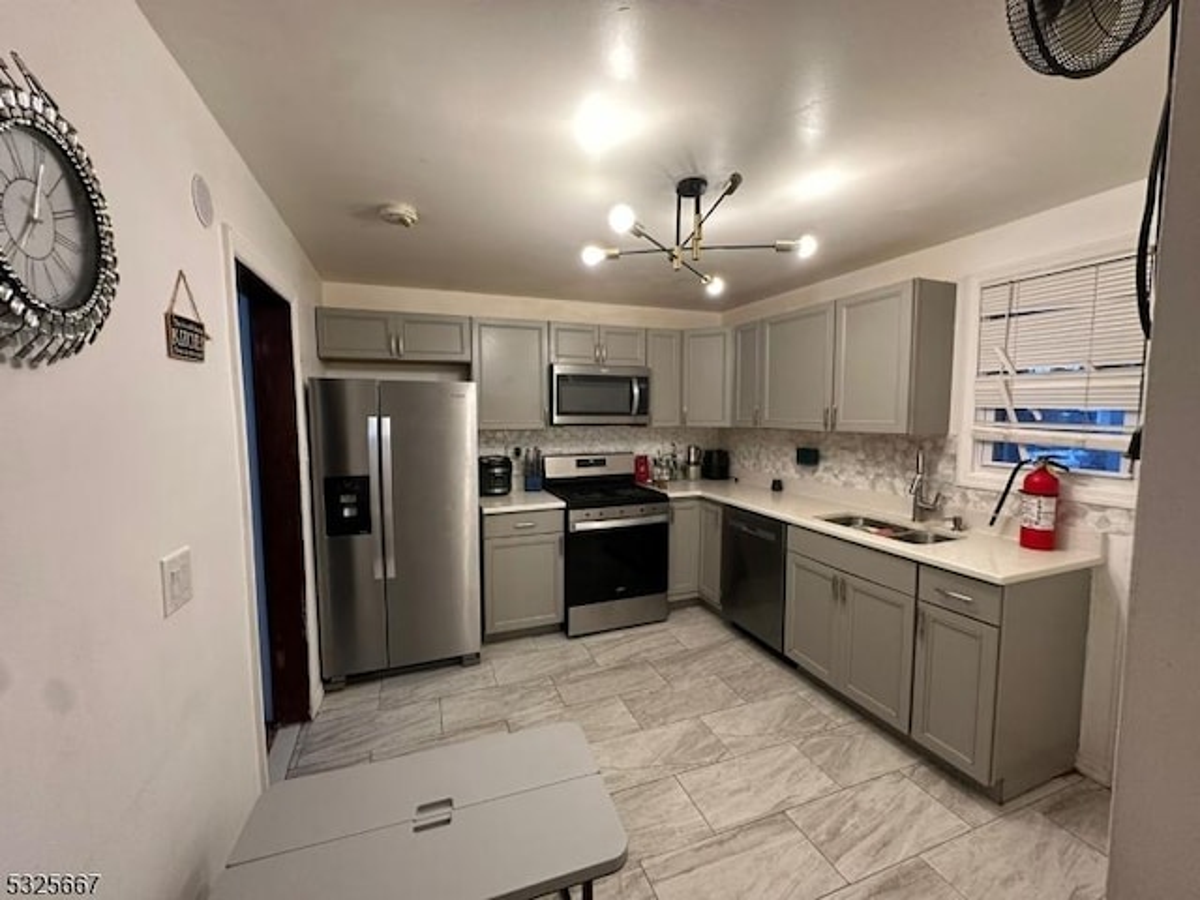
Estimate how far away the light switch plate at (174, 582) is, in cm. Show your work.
Opposite edges: (188, 547), (165, 618)
Actual span ~ 17.3 cm
Span in the image = sqrt((188 - 165)**2 + (618 - 547)**2) = 75 px
Focal length ~ 510 px
Distance = focal length * actual span / span in the image = 510 * 17.3 / 75 = 117.6 cm
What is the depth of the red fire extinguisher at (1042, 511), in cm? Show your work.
Opposite edges: (1042, 460), (1036, 550)
Actual span ~ 38.4 cm
Span in the image = sqrt((1042 - 1036)**2 + (550 - 460)**2) = 90 px
Distance = focal length * actual span / span in the image = 510 * 38.4 / 90 = 217.6 cm
